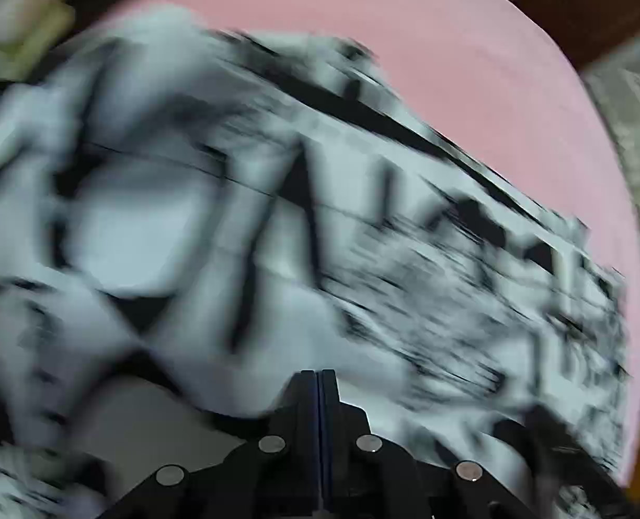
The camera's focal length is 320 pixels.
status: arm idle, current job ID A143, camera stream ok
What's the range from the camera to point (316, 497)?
Approximately 0.059m
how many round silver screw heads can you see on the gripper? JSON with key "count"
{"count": 4}
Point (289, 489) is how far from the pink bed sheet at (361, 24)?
Approximately 0.342m
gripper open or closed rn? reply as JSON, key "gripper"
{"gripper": "closed"}
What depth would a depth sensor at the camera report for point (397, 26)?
Approximately 0.278m
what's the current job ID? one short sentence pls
The current job ID is A143.
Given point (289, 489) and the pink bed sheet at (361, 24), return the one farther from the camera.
The pink bed sheet at (361, 24)
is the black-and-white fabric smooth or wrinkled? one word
Wrinkled
